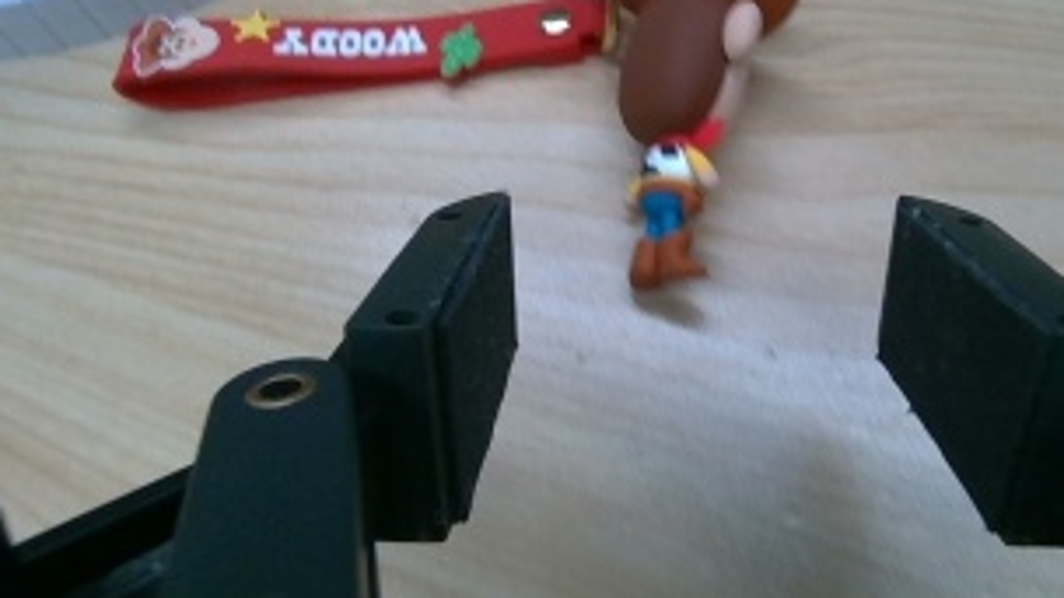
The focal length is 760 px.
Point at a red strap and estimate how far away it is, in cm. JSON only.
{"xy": [194, 61], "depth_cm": 16.6}
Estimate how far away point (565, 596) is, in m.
0.12
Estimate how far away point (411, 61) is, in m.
0.17
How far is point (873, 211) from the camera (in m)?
0.15
